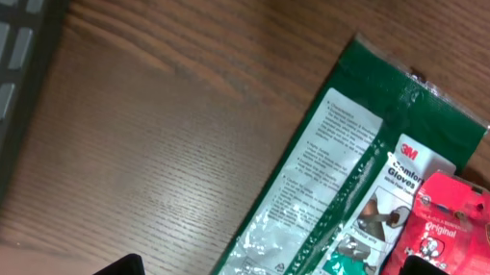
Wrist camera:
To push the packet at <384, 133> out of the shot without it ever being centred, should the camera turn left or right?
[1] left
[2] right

[1] left

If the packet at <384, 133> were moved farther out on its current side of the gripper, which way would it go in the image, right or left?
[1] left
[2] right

[2] right

